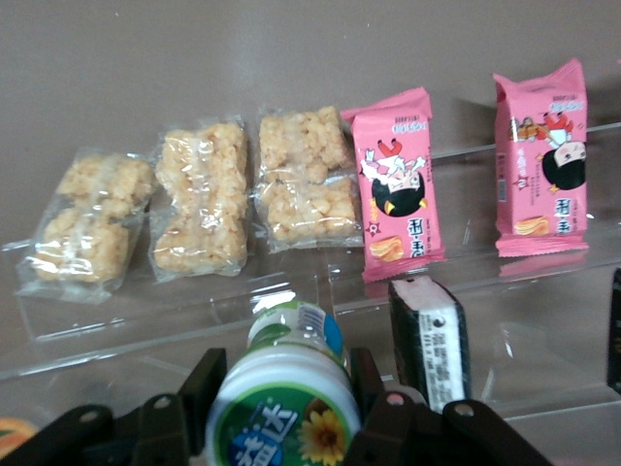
Does the gap between the lens and the spot at pixel <434, 437> exceed 50 mm? Yes.
Determine whether the spot at <432, 340> or the spot at pixel <534, 300> is closer to the camera. The spot at <432, 340>.
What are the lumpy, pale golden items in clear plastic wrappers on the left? They are individually wrapped snacks that look like puffed rice or crispy cereal bars.
whats closer to the camera the spot at pixel <5, 214> or the green gum at <286, 408> The green gum at <286, 408>.
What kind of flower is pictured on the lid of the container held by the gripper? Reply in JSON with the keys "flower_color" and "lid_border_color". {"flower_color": "yellow", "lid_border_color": "green"}
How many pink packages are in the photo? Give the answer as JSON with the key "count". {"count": 2}
So how far is the green gum at <286, 408> from the spot at pixel <233, 93>? Roughly is fine. 250 mm.
